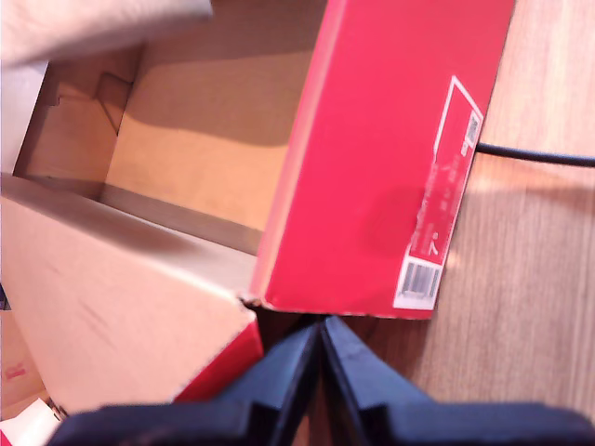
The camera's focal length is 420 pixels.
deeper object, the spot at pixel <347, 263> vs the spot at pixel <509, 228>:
the spot at pixel <509, 228>
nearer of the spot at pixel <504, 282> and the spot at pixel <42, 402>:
the spot at pixel <504, 282>
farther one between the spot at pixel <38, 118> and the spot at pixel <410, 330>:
the spot at pixel <38, 118>
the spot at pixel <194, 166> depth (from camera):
32 cm
